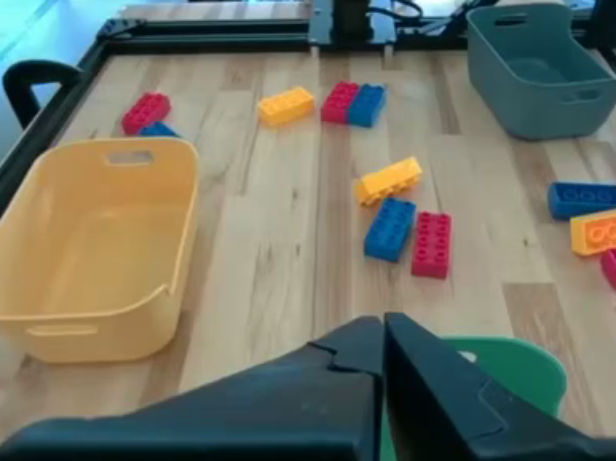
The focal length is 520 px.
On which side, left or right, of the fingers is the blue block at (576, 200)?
Right.
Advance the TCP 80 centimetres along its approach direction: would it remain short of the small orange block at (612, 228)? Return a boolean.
False
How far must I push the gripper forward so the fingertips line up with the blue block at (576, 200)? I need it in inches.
15 inches.
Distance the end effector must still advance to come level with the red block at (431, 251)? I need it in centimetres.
33 centimetres.
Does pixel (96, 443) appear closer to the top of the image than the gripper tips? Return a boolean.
False.
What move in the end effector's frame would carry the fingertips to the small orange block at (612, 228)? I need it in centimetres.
24 centimetres to the right, 9 centimetres down, 34 centimetres forward.
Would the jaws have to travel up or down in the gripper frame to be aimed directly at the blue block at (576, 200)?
Down.
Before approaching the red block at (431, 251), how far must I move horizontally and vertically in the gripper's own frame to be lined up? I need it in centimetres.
8 centimetres to the right, 10 centimetres down.
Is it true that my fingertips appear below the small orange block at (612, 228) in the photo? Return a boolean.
True.
